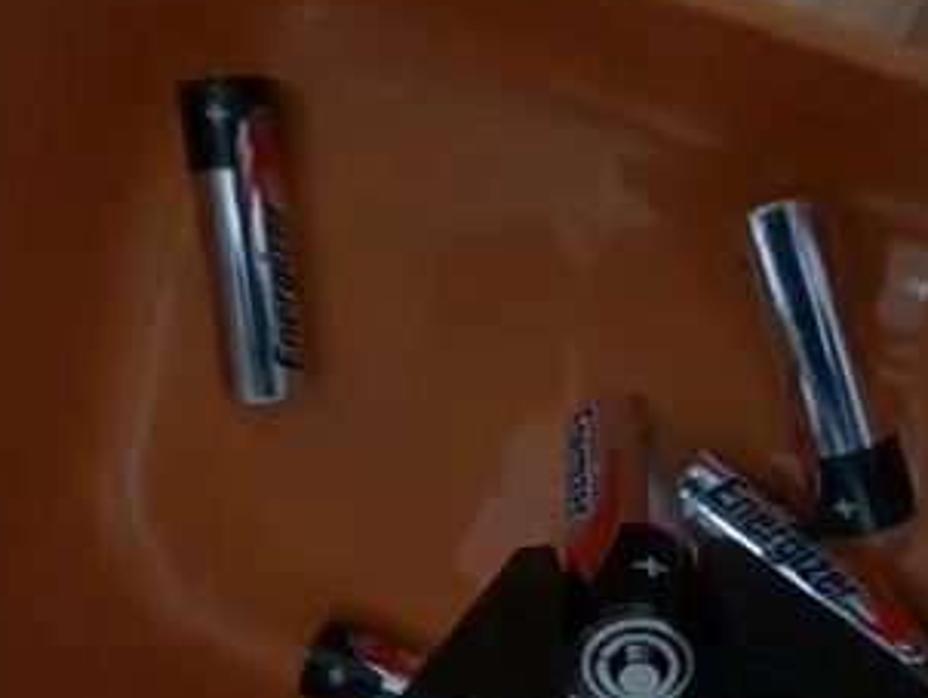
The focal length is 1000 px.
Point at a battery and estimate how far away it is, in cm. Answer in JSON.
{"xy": [628, 561], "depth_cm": 9.7}
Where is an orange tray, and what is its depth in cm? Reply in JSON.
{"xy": [4, 631], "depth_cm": 15.7}
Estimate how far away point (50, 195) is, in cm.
14.3
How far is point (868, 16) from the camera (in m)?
0.14
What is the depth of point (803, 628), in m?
0.08
